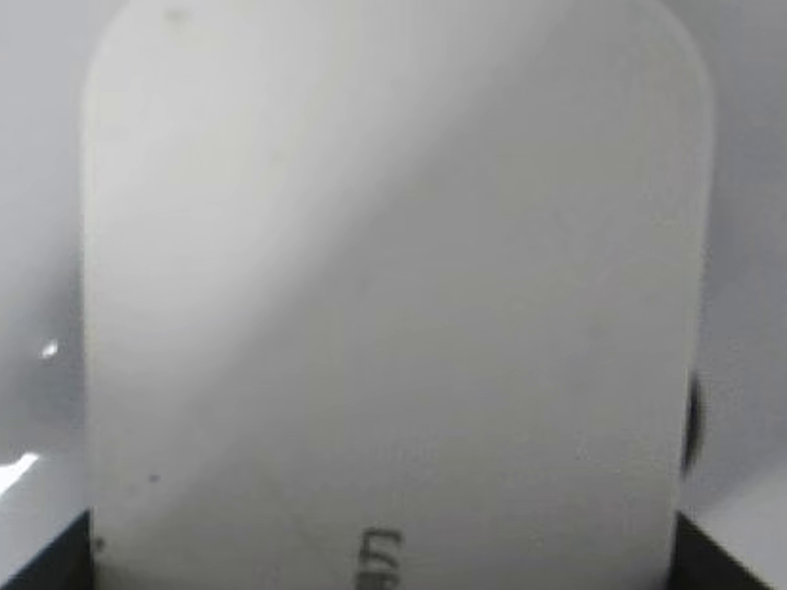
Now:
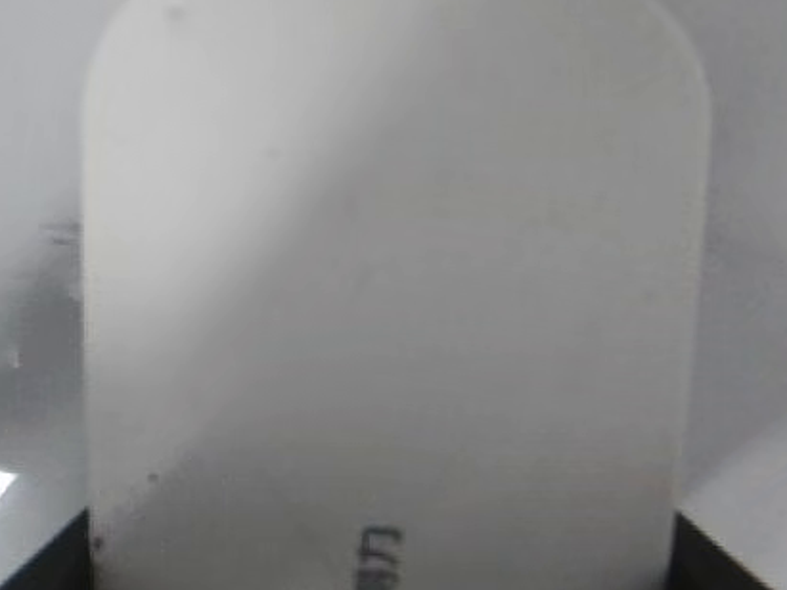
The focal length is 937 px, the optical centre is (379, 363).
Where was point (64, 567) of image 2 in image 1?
on the gripper
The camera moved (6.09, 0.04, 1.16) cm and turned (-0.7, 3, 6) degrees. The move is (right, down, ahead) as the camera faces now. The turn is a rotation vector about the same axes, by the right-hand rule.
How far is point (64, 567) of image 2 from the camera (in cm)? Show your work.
Same point in image 1: it moves with the camera, so can't triangulate
Depth ≈ 9.6 cm
